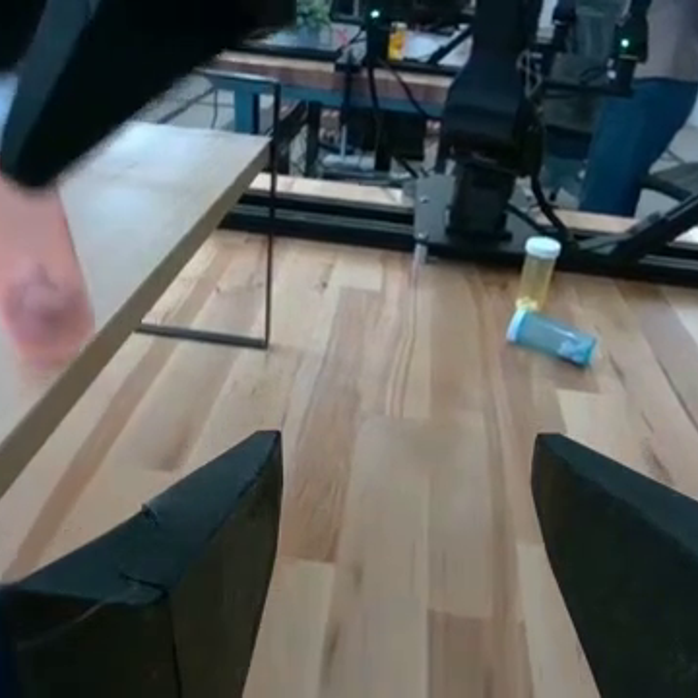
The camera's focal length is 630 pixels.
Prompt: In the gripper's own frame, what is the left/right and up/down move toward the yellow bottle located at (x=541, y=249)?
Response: right 129 millimetres / down 36 millimetres

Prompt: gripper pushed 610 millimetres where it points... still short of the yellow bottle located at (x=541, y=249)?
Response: nope

